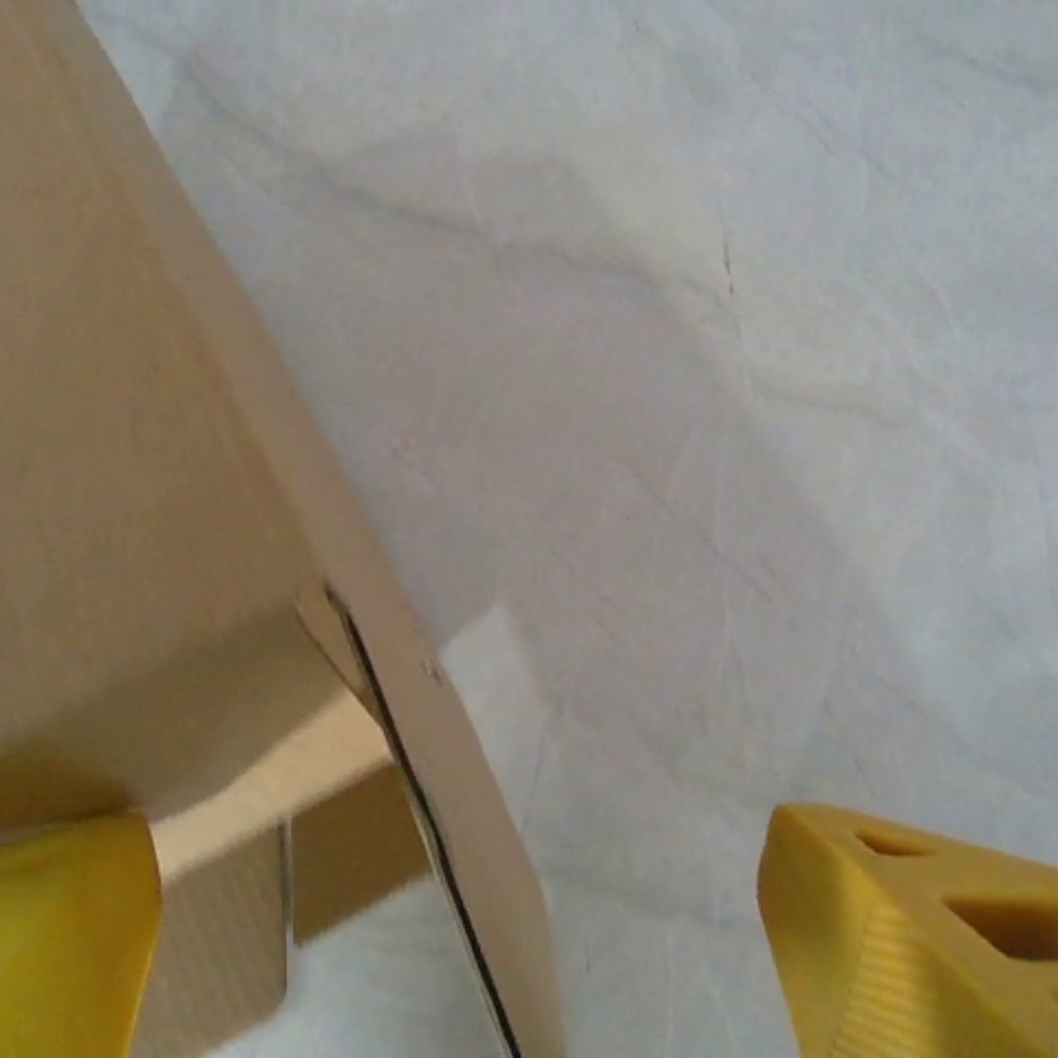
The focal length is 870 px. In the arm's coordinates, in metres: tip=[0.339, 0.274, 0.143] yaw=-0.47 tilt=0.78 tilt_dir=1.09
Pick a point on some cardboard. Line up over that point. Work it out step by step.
Cardboard: pixel (60, 534)
Where the gripper would land: (454, 835)
Gap right in the image ≈ -0.033 m
Gap up in the image ≈ 0.027 m
Image right, in the arm's axes = (cos(yaw), sin(yaw)) = (cos(-0.47), sin(-0.47)) = (0.892, -0.453)
Image up, in the arm's axes = (-sin(yaw), cos(yaw)) = (0.453, 0.892)
Move = gap right × image right + gap up × image up = -0.033 × (0.892, -0.453) + 0.027 × (0.453, 0.892) = (-0.017, 0.039) m
Goal = tip + move = (0.339, 0.274) + (-0.017, 0.039) = (0.322, 0.313) m
Length of the move = √((-0.017)² + 0.039²) = 0.043 m
Lined up before the move (within 0.02 m)? 0.043 ≥ 0.02, so no
